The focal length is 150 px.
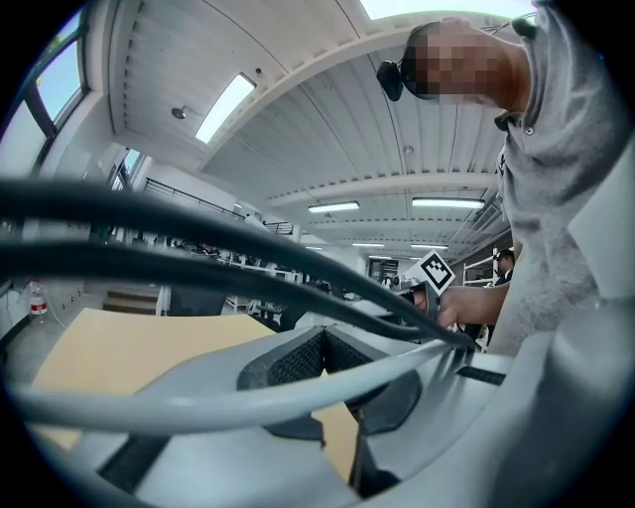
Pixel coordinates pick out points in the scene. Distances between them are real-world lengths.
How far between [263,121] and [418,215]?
377.6cm

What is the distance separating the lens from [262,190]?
11.190 feet

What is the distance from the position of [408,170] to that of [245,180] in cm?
327.4

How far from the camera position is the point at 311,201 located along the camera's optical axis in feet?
11.419

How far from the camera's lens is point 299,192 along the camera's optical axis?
10.885 ft

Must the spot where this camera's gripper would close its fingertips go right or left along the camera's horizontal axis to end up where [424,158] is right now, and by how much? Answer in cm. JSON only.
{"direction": "right", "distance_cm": 145.7}

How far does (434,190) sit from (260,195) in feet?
13.106

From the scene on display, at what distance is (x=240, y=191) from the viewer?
3.301 m

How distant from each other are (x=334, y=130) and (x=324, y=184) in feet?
4.208

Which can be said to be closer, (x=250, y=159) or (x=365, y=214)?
(x=250, y=159)

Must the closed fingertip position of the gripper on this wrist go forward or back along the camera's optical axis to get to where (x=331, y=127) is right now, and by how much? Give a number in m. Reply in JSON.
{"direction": "forward", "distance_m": 1.457}

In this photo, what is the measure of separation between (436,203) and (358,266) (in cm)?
323.7

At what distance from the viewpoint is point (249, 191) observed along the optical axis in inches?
136.85

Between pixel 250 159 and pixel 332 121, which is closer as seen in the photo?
pixel 332 121

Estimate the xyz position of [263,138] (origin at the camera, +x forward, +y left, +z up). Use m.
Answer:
(1.828, 0.860, 1.695)

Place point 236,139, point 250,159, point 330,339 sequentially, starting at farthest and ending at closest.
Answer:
1. point 250,159
2. point 236,139
3. point 330,339

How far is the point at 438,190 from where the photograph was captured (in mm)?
2246

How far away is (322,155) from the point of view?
2098 millimetres

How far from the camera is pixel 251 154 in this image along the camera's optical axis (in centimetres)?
217.7

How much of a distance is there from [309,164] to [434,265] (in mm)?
2647

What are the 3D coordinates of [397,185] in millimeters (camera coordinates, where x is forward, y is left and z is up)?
(2217, -1258, 1123)

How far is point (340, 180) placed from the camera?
2.658 meters

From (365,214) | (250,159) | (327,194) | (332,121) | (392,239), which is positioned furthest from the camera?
(392,239)

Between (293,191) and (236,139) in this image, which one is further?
(293,191)

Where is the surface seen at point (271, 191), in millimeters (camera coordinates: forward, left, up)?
(3481, 1246, 1510)

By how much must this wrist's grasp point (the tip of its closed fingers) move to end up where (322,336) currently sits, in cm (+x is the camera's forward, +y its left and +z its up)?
(-2.5, 0.7, 0.1)

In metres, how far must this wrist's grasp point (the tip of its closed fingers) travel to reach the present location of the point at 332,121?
2.139
